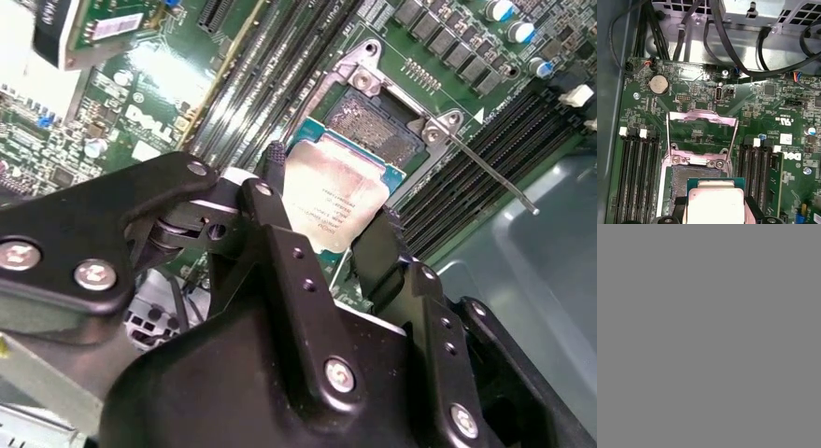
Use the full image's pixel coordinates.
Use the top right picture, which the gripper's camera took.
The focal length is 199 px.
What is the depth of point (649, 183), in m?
0.210
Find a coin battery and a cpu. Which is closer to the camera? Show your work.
Coin battery: at (658, 85), depth ~ 21.4 cm
Cpu: at (715, 212), depth ~ 14.4 cm
Depths: 14.4 < 21.4
Answer: cpu
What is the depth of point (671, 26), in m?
0.243
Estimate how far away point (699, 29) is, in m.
0.239
